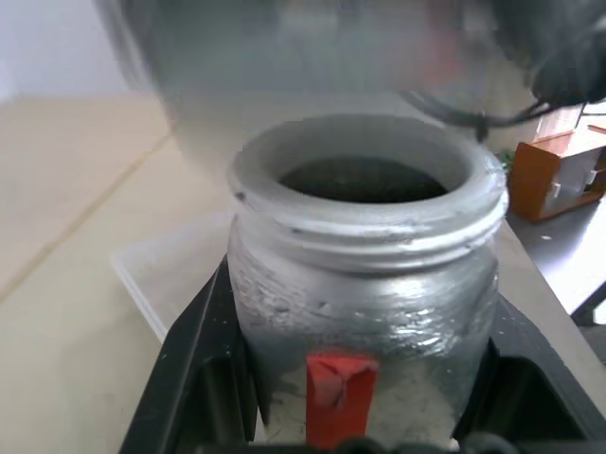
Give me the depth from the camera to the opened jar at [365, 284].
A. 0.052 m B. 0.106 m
A
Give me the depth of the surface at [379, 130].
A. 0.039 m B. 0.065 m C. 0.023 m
B
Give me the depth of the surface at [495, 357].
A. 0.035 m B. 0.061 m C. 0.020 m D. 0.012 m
B
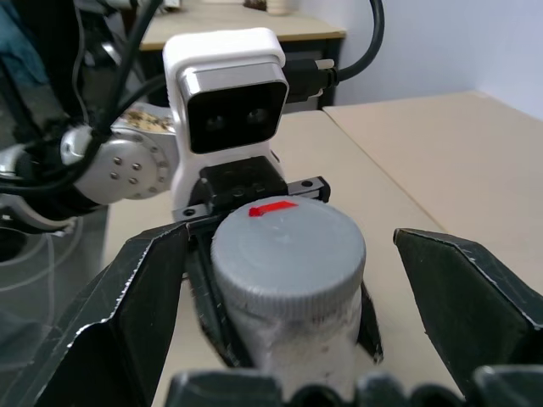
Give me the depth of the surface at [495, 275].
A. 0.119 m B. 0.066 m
B
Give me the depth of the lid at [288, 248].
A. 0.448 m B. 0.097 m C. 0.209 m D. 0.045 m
B
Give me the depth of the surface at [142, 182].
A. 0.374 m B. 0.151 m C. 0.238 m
C
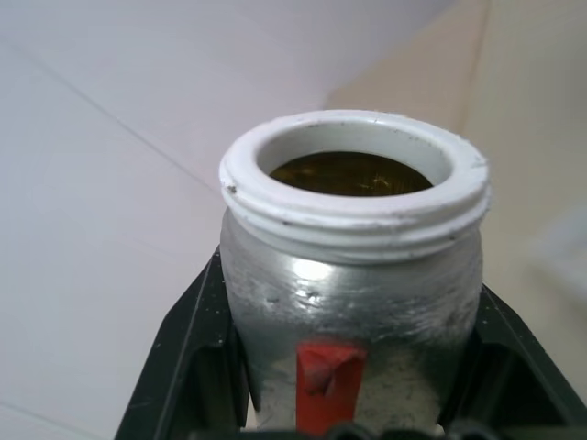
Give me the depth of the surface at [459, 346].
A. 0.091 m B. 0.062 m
B
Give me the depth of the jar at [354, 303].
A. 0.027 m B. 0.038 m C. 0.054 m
C
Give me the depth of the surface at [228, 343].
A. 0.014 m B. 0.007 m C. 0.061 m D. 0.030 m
C
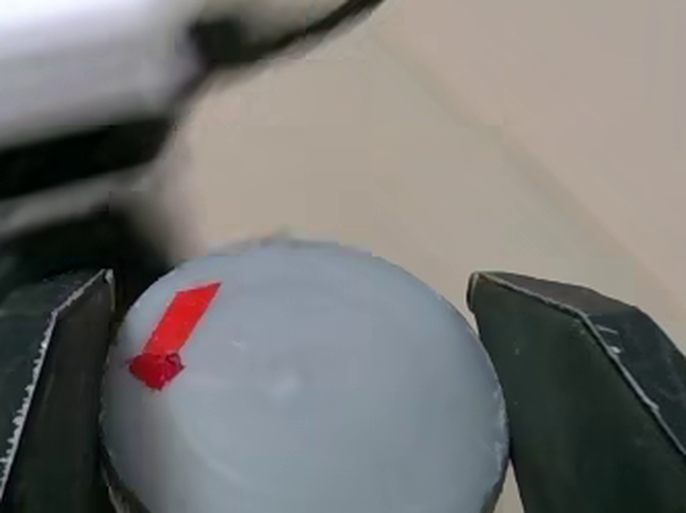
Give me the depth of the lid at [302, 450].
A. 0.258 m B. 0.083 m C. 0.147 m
B
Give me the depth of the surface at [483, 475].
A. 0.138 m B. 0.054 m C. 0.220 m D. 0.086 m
D
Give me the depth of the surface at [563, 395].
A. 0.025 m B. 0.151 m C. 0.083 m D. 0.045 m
C
